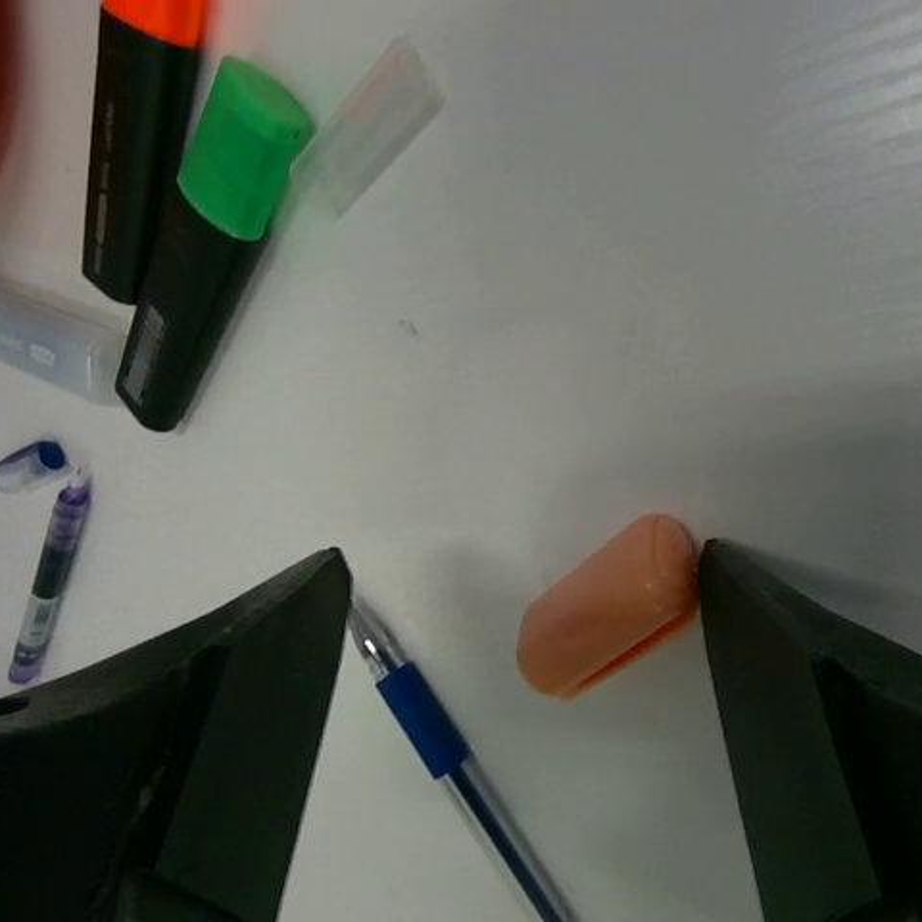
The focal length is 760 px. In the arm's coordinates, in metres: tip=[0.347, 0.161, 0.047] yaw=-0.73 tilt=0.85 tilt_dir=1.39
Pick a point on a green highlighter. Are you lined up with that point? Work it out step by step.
Green highlighter: at (252, 133)
Spot straight below the gripper: (581, 536)
Offset right in the image ~ -0.074 m
Offset up in the image ~ 0.091 m
Image right, in the arm's axes = (cos(yaw), sin(yaw)) = (cos(-0.73), sin(-0.73)) = (0.745, -0.667)
Image up, in the arm's axes = (-sin(yaw), cos(yaw)) = (0.667, 0.745)
Move = offset right * image right + offset up * image up = -0.074 * (0.745, -0.667) + 0.091 * (0.667, 0.745) = (0.006, 0.117) m
Goal = tip + move = (0.347, 0.161) + (0.006, 0.117) = (0.353, 0.278) m
Length of the move = sqrt(0.006**2 + 0.117**2) = 0.117 m
Lined up (within 0.02 m)? 0.117 >= 0.02, so no
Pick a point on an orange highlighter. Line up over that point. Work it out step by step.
Orange highlighter: at (150, 39)
Spot straight below the gripper: (581, 536)
Offset right in the image ~ -0.106 m
Offset up in the image ~ 0.117 m
Image right, in the arm's axes = (cos(yaw), sin(yaw)) = (cos(-0.73), sin(-0.73)) = (0.745, -0.667)
Image up, in the arm's axes = (-sin(yaw), cos(yaw)) = (0.667, 0.745)
Move = offset right * image right + offset up * image up = -0.106 * (0.745, -0.667) + 0.117 * (0.667, 0.745) = (-0.001, 0.158) m
Goal = tip + move = (0.347, 0.161) + (-0.001, 0.158) = (0.346, 0.319) m
Length of the move = sqrt((-0.001)**2 + 0.158**2) = 0.158 m
Lined up already (within 0.02 m)? 0.158 >= 0.02, so no
